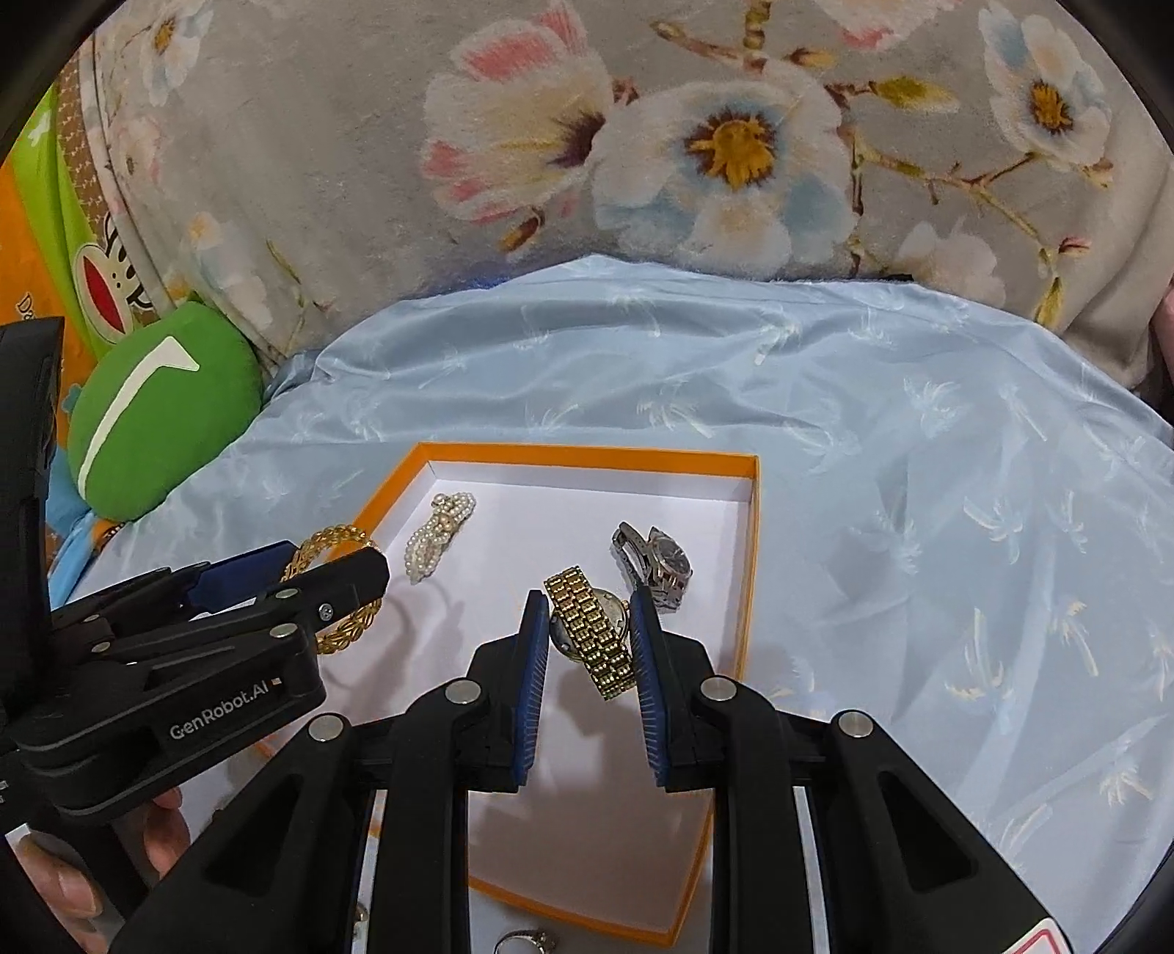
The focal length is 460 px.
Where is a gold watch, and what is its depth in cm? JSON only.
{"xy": [601, 647], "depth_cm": 11.6}
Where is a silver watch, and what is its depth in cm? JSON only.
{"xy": [662, 564], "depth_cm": 19.3}
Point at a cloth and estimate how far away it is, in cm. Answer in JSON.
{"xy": [963, 571], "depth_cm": 15.8}
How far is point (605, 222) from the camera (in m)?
0.340
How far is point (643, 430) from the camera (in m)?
0.295
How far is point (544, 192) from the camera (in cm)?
32.0
